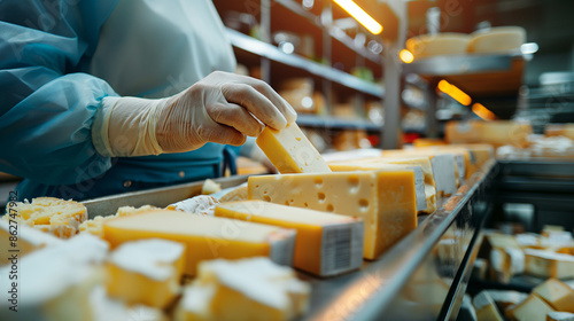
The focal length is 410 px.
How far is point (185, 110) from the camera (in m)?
0.404
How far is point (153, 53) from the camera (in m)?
0.527
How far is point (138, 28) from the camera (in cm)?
51.1
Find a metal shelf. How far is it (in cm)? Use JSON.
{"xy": [303, 63], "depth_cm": 133.2}
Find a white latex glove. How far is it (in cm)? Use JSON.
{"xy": [191, 117], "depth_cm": 40.1}
